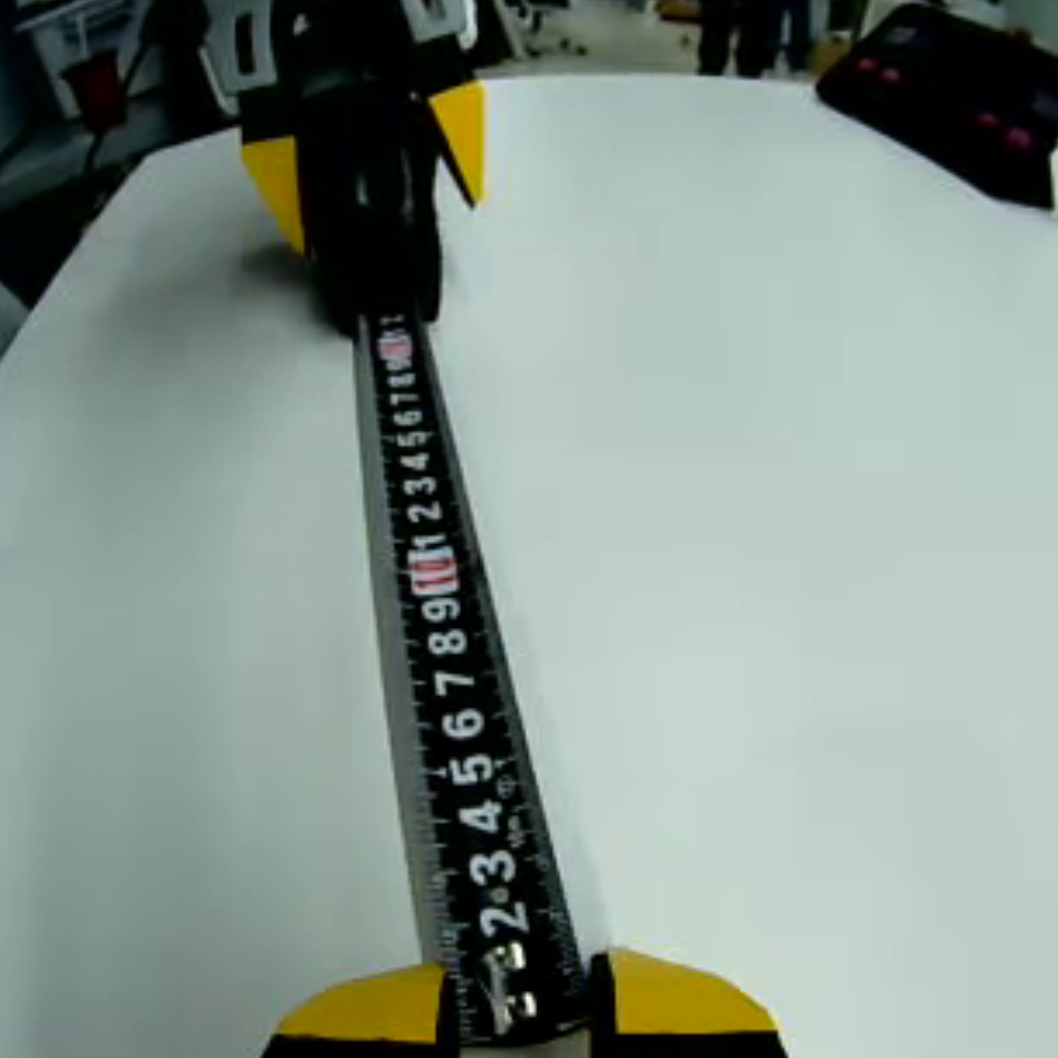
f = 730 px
| grip width for the black tape measure at [485, 862] | 3 cm |
